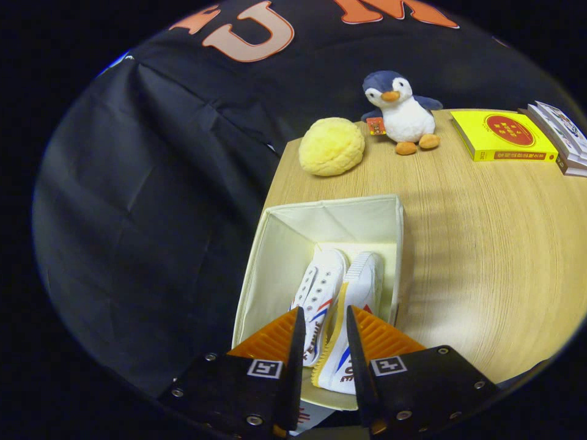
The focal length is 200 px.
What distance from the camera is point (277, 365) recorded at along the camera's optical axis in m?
0.064

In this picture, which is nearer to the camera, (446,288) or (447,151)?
(446,288)

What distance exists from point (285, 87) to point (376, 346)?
0.852 m

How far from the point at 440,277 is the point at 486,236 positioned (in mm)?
116

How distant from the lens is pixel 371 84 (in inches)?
11.16

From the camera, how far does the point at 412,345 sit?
2.81 inches

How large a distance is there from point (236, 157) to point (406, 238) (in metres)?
0.843

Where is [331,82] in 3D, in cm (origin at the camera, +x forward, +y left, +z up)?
(52.6, -10.5, 54.4)

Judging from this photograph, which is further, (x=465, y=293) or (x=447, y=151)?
(x=447, y=151)

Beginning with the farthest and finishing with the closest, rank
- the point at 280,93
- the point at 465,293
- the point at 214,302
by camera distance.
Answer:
1. the point at 214,302
2. the point at 280,93
3. the point at 465,293

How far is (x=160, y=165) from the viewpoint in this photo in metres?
0.647

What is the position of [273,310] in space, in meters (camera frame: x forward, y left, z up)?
(0.281, 0.035, -0.158)

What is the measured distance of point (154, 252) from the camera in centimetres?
61.2

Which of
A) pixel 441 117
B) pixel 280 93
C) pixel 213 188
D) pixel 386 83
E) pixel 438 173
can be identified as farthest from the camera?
pixel 213 188

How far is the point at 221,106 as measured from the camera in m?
0.727

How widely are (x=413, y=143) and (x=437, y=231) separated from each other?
9.33 inches

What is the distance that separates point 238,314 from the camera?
235 millimetres

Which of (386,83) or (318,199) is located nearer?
(386,83)

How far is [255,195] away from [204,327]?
77.8 cm

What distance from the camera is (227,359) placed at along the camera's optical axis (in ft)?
0.219

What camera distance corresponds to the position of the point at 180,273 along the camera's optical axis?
0.679 m

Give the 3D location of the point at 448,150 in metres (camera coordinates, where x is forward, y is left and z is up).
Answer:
(0.321, -0.334, 0.185)

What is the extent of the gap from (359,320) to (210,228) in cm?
82.5
